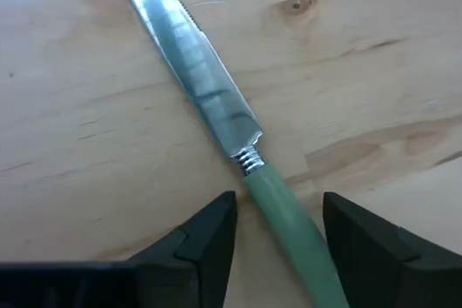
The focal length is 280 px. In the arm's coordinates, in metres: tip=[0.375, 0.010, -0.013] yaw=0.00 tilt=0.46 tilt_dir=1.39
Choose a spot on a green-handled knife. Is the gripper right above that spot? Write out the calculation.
Green-handled knife: at (288, 223)
Spot straight below the gripper: (280, 203)
Gap right in the image ≈ 0.001 m
Gap up in the image ≈ -0.006 m
Image right, in the arm's axes = (cos(yaw), sin(yaw)) = (cos(0.00), sin(0.00)) = (1.000, 0.000)
Image up, in the arm's axes = (-sin(yaw), cos(yaw)) = (0.000, 1.000)
Move = gap right × image right + gap up × image up = 0.001 × (1.000, 0.000) + (-0.006) × (0.000, 1.000) = (0.001, -0.006) m
Goal = tip + move = (0.375, 0.010) + (0.001, -0.006) = (0.376, 0.004) m
Distance to move = √(0.001² + (-0.006)²) = 0.006 m
Lined up (within 0.02 m)? 0.006 < 0.02, so yes
